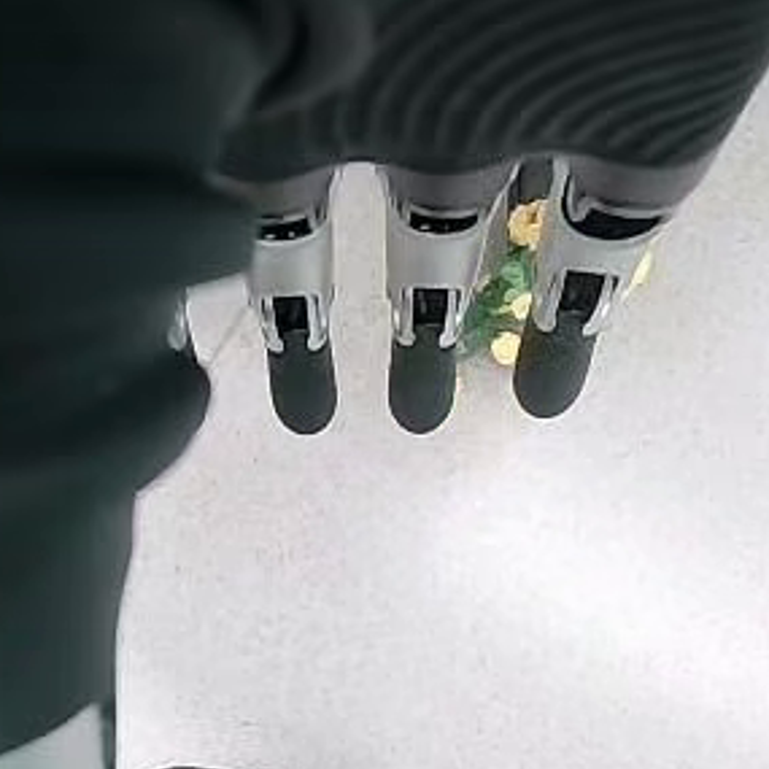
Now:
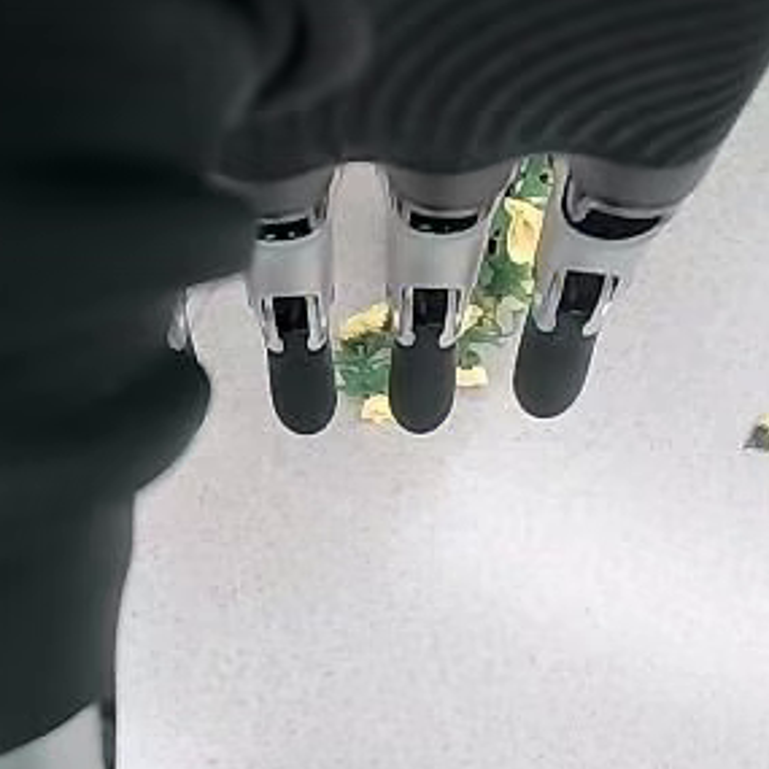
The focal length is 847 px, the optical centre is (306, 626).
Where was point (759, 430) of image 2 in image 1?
out of view
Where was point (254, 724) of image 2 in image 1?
[291, 691]
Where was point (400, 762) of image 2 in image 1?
[432, 741]
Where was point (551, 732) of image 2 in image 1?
[582, 725]
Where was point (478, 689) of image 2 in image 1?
[515, 676]
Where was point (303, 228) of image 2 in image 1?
on the gripper
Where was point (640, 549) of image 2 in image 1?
[685, 553]
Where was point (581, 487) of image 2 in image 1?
[633, 486]
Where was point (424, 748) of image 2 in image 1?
[457, 730]
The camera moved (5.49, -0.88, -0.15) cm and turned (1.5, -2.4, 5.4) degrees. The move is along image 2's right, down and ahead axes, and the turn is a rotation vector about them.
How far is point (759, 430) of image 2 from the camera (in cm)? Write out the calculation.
In image 1: out of view, so can't triangulate
Depth ≈ 61.8 cm
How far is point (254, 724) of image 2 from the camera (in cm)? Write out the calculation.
In image 1: (291, 691)
Lens distortion: small
Corrected for the turn = (291, 691) rotated by (-1.5, 2.4, -5.4) degrees = (334, 713)
Shift in x = 334 - 254 = 80 px
Pixels from centre = 334 - 306 = 28 px
Depth = (focal length · move right - pixels from centre · move ahead) / shift = (847 · 5.49 - 28 · (-0.15)) / 80 = (4650.03 - (-4.2)) / 80 = 4654.23 / 80 = 58.2 cm
